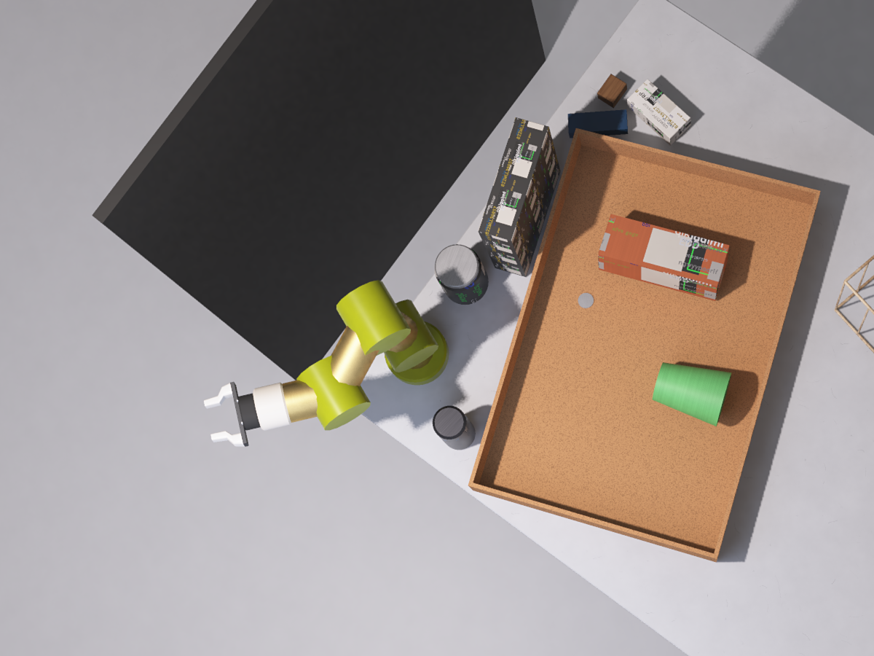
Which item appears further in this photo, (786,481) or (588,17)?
(588,17)

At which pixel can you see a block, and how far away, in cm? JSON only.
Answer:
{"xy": [599, 122], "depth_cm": 318.0}

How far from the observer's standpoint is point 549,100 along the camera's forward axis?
4182mm

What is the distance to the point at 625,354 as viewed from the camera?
3.128m

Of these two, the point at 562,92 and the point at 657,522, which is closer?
the point at 657,522

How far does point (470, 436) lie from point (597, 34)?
4.596 ft

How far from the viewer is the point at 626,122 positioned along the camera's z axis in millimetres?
3174

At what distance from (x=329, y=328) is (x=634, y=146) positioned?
1109 mm

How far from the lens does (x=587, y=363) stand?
313.4cm

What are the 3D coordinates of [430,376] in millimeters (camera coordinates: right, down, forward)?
(-11, 78, 3132)

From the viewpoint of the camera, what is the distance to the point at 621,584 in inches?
120.59

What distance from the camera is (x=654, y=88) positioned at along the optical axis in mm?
3164

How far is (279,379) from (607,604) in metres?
0.837

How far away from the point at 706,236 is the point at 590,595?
3.552ft

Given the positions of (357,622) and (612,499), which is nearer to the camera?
(612,499)

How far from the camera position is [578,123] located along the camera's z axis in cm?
318.4

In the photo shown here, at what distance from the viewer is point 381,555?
4043mm

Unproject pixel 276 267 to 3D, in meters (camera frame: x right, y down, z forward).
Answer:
(-0.289, -0.109, 3.512)
